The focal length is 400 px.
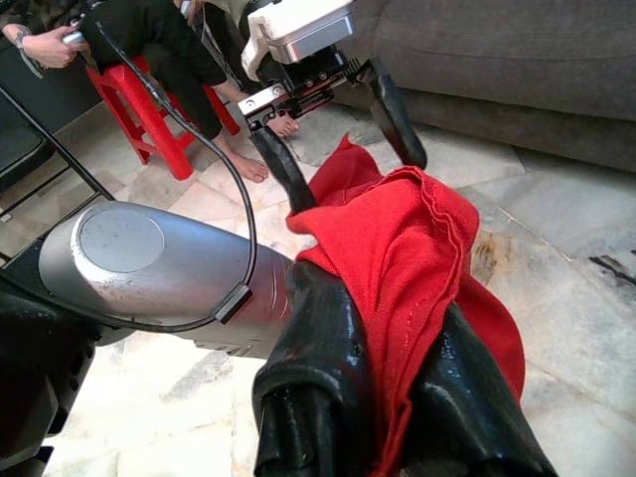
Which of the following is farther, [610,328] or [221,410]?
[221,410]

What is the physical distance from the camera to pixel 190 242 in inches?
11.32

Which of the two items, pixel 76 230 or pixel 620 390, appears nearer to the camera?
pixel 76 230

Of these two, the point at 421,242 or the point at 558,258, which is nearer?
the point at 421,242

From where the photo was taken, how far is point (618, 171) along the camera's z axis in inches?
37.39

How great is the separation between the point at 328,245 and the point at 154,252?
8.88 inches

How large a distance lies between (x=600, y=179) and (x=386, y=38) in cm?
62.6

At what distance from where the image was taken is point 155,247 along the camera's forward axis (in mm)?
274

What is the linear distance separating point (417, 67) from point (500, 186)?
368 millimetres

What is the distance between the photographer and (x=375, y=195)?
3.30 inches

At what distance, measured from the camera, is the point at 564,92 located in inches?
31.52

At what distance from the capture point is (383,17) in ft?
3.29

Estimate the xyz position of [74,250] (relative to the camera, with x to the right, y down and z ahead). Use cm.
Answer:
(-15.6, 0.9, 25.5)

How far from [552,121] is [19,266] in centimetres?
98.6

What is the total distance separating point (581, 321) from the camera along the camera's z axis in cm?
78.5

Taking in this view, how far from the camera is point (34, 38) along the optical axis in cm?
116.0

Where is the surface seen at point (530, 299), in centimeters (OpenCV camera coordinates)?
(44.3, 13.3, 83.6)
